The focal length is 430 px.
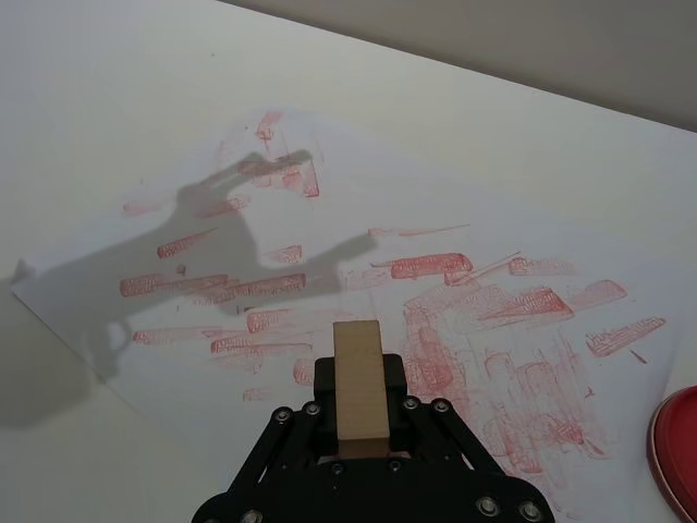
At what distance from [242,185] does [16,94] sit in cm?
26.7

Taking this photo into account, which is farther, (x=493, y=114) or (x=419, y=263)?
(x=493, y=114)

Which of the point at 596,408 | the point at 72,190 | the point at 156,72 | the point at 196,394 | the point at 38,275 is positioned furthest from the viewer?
the point at 156,72

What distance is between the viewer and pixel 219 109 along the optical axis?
34.1 centimetres

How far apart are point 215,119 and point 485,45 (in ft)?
0.79

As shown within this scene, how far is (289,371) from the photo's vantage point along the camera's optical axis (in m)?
0.23

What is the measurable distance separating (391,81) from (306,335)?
0.725 ft

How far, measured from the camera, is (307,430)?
0.14 meters

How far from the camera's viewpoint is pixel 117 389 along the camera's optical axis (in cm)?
24.3

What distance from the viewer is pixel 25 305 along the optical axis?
0.28m

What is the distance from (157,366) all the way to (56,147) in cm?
22.4

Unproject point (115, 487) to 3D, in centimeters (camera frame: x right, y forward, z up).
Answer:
(-12.0, 21.9, -11.7)

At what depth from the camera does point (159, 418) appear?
0.23 metres

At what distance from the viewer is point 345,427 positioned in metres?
0.14

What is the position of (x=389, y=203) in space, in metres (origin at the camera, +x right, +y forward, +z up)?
(0.027, 0.279, 0.038)

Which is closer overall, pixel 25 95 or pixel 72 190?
pixel 72 190

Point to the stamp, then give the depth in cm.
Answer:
(358, 355), 16.0 cm

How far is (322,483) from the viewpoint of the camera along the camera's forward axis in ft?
0.36
